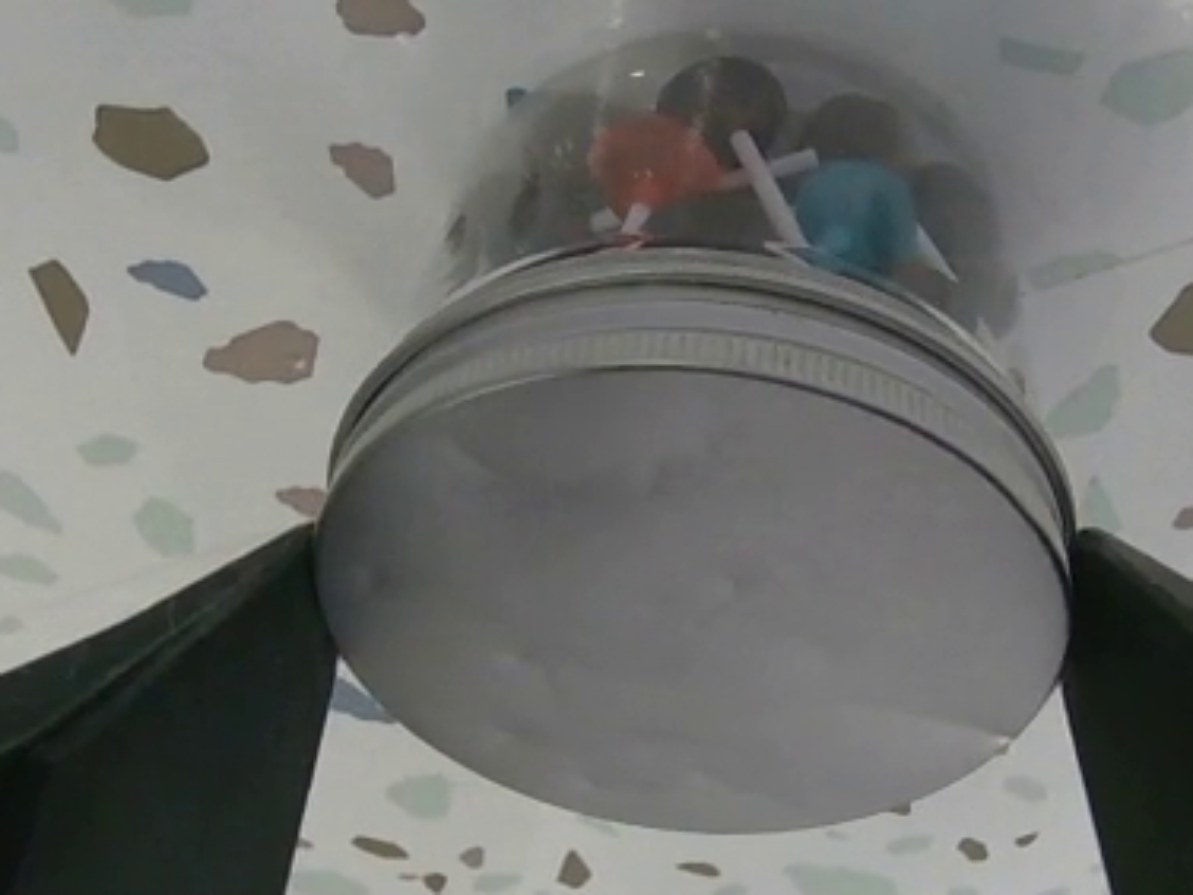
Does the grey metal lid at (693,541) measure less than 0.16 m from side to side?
Yes.
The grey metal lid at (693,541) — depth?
12.5 cm.
